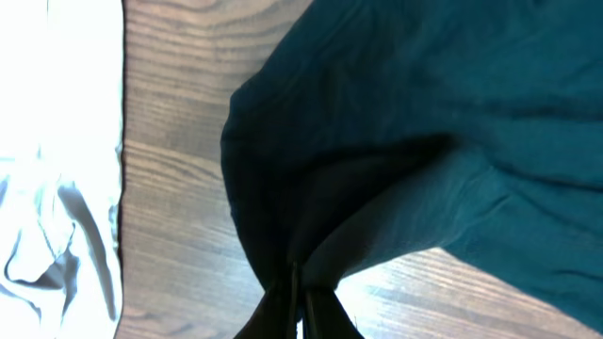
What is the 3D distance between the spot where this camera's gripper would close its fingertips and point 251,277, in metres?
0.17

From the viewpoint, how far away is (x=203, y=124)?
216 millimetres

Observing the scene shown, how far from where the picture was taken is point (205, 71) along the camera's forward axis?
0.20 meters

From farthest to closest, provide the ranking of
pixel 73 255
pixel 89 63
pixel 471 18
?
pixel 73 255 → pixel 89 63 → pixel 471 18

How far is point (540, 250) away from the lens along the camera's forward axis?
0.21 metres

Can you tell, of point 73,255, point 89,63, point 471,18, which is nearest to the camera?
point 471,18

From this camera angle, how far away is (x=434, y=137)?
0.20 meters

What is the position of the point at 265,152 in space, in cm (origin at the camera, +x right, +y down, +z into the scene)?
(-2.6, -1.3, 21.5)

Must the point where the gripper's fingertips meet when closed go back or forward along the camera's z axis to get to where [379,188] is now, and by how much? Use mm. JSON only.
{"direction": "forward", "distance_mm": 108}

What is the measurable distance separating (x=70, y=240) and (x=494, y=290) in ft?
1.06

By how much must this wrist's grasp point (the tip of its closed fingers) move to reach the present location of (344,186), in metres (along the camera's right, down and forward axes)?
(0.029, -0.022, 0.113)

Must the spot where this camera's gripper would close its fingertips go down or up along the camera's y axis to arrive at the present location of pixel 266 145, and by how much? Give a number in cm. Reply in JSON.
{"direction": "up", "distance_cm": 5.1}

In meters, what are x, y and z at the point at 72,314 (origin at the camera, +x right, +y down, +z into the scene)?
(-0.204, 0.129, 0.269)

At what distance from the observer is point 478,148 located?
19.9cm

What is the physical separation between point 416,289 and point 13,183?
0.30 m

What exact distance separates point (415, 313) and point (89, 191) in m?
0.27

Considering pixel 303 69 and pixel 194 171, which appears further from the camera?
pixel 194 171

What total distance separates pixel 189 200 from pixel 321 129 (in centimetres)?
11.6

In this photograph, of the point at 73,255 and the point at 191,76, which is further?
the point at 73,255

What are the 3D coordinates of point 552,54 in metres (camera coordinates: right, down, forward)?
(0.147, -0.068, 0.178)

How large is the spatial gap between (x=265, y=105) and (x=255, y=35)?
4.4cm

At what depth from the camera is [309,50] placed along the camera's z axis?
19.0 centimetres

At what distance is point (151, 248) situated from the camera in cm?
25.6

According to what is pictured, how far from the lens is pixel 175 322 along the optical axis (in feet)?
0.92

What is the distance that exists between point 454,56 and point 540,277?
174 millimetres

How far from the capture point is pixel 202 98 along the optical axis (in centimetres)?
21.0

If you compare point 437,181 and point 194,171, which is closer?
point 437,181
